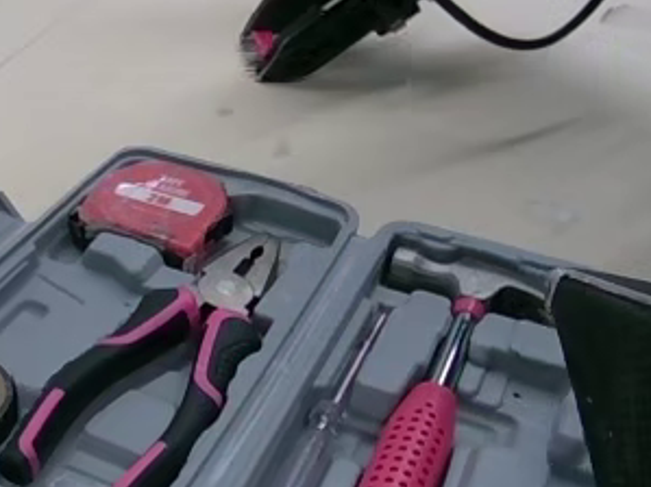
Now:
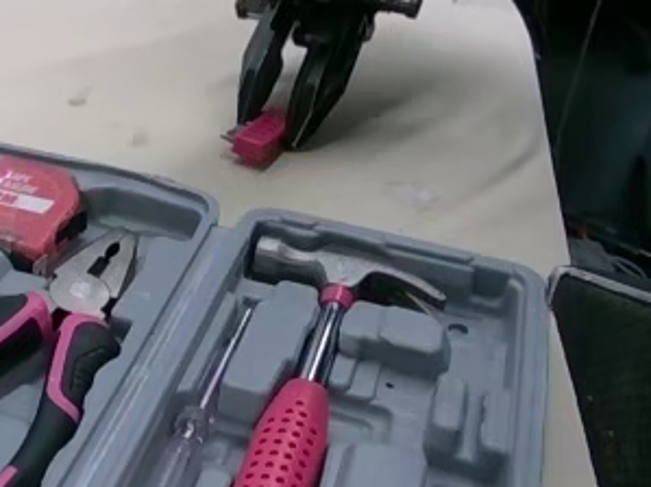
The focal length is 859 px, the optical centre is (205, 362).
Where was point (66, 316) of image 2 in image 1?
[213, 310]
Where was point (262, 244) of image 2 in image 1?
[398, 255]
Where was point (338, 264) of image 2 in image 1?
[472, 277]
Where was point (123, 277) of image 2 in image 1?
[265, 278]
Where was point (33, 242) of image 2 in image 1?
[185, 241]
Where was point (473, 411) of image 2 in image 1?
hidden
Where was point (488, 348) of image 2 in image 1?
hidden
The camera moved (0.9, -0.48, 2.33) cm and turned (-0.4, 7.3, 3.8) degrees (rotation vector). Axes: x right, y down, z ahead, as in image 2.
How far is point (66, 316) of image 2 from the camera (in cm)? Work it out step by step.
Same point in image 1: (213, 310)
Lens distortion: small
With the camera's turn undone = (213, 310) rotated by (0.4, -7.3, -3.8) degrees = (99, 307)
Shift in x = 99 − 66 = 33 px
Pixels from centre = 99 − 205 = -106 px
Depth = (focal length × move right − pixels from centre × move ahead) / shift = (859 × 0.9 − (-106) × 2.33) / 33 = (773.1 − (-246.98)) / 33 = 1020.08 / 33 = 30.9 cm
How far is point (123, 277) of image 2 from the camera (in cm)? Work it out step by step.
Same point in image 1: (265, 278)
Lens distortion: small
With the camera's turn undone = (265, 278) rotated by (0.4, -7.3, -3.8) degrees = (150, 272)
Shift in x = 150 − 123 = 27 px
Pixels from centre = 150 − 205 = -55 px
Depth = (focal length × move right − pixels from centre × move ahead) / shift = (859 × 0.9 − (-55) × 2.33) / 27 = (773.1 − (-128.15)) / 27 = 901.25 / 27 = 33.4 cm
